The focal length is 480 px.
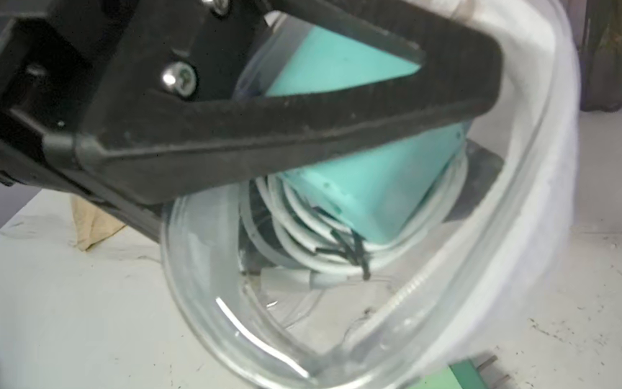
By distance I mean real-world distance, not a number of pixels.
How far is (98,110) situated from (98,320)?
1.434 feet

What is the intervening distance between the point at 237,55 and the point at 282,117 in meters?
0.029

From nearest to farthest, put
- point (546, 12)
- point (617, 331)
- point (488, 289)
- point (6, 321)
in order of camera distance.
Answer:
point (488, 289) → point (546, 12) → point (617, 331) → point (6, 321)

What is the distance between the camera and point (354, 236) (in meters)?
0.110

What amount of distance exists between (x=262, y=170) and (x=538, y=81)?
0.192ft

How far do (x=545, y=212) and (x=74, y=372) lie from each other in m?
0.476

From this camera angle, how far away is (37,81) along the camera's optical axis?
10.2cm

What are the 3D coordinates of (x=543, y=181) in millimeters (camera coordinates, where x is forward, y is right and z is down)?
(84, 41, -2)

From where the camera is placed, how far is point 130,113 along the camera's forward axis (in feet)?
0.310

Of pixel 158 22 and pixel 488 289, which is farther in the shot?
pixel 158 22

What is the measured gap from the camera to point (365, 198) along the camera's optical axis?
0.102 metres

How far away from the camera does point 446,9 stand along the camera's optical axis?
115 mm

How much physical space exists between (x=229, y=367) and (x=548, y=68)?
0.279 feet

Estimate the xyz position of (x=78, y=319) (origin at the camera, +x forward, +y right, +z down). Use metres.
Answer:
(0.491, -0.226, 0.112)

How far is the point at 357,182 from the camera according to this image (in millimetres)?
101

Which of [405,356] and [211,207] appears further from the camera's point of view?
[211,207]

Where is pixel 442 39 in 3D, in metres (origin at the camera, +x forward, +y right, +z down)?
(0.094, 0.026, -0.029)

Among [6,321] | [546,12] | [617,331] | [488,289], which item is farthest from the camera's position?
[6,321]

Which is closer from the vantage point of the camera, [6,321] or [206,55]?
[206,55]

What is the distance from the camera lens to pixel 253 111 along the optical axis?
9.4 cm

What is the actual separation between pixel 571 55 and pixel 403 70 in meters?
0.034

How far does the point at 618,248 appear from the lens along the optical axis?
33.8cm

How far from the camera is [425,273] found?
8.6 cm
